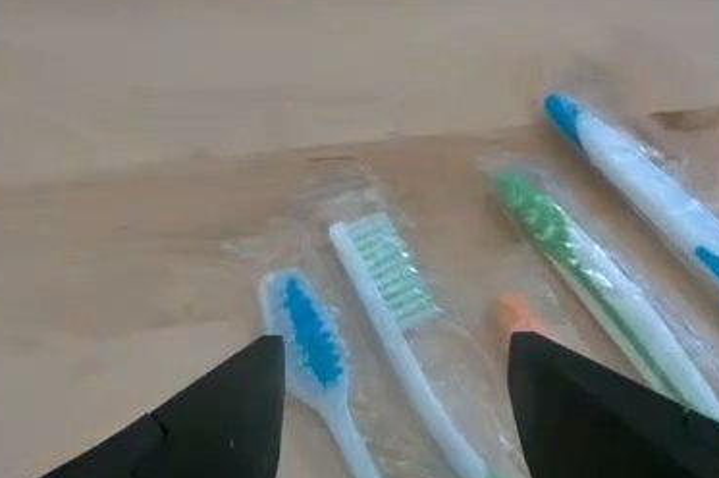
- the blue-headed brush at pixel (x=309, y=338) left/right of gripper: Left.
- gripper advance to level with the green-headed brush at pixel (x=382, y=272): 54mm.
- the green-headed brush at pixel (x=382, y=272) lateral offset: 1mm left.
